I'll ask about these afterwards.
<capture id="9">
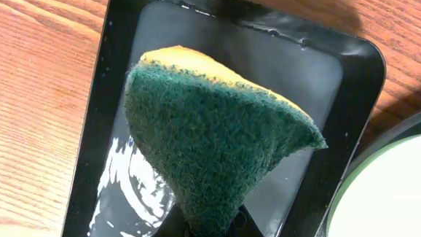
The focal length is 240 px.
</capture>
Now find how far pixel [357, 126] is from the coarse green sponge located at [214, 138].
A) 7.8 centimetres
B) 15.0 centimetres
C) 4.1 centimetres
B) 15.0 centimetres
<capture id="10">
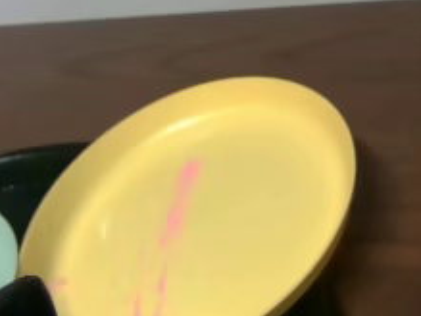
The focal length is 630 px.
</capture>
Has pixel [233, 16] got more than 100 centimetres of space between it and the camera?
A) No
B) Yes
A) No
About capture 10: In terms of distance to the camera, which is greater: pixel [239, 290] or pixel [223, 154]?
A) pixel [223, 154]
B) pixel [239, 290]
A) pixel [223, 154]
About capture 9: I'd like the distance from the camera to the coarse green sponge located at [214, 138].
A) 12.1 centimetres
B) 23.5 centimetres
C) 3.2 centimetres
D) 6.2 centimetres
D) 6.2 centimetres
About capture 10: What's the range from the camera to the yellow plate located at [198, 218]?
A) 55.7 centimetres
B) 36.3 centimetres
B) 36.3 centimetres
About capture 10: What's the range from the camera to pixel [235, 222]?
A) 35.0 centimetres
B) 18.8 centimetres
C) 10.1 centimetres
A) 35.0 centimetres
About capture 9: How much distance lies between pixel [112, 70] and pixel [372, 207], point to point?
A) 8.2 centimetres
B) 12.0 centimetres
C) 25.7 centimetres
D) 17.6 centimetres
C) 25.7 centimetres
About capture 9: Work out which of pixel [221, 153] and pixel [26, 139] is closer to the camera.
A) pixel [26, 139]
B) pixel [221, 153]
B) pixel [221, 153]
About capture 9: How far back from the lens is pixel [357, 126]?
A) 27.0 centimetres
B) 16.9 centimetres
B) 16.9 centimetres
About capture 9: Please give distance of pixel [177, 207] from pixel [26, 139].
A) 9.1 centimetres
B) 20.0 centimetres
B) 20.0 centimetres
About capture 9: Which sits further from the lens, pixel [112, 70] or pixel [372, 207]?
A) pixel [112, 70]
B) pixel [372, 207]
B) pixel [372, 207]
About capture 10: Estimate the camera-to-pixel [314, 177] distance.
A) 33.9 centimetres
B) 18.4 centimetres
A) 33.9 centimetres
